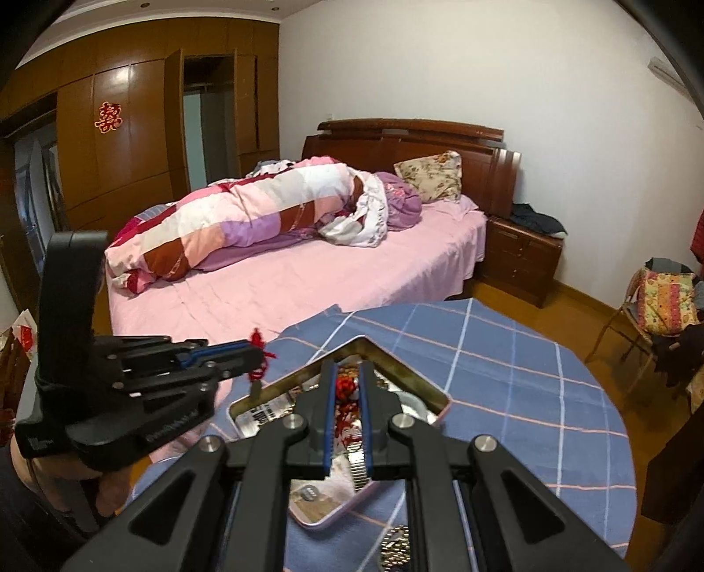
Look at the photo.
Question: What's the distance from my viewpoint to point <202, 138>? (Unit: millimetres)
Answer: Approx. 2681 millimetres.

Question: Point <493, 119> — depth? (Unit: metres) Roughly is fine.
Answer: Approx. 1.39 metres.

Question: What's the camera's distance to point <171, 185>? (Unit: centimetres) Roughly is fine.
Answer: Approx. 204 centimetres.

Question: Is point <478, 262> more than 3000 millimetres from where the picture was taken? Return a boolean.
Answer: False

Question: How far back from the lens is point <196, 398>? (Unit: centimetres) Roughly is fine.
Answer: Approx. 11 centimetres.

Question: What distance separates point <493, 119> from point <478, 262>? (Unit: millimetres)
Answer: Approx. 1089 millimetres.

